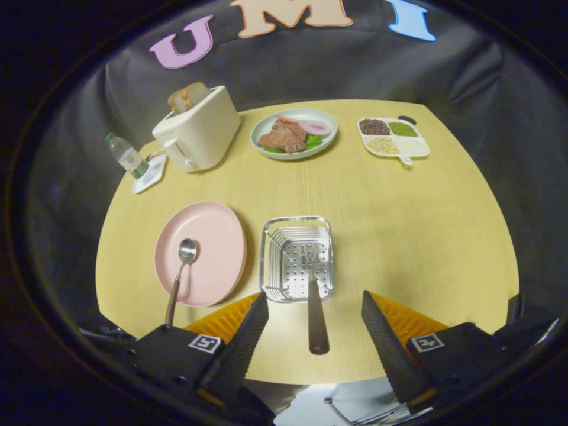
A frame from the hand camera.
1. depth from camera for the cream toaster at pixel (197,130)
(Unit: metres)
about 0.333 metres
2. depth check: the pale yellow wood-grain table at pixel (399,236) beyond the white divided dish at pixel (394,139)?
no
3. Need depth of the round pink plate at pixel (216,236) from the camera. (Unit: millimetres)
about 334 millimetres
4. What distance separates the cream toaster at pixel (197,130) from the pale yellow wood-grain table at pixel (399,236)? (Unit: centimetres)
about 43.7 centimetres
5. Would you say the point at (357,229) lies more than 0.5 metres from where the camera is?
no
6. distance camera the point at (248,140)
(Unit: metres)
about 0.471 metres
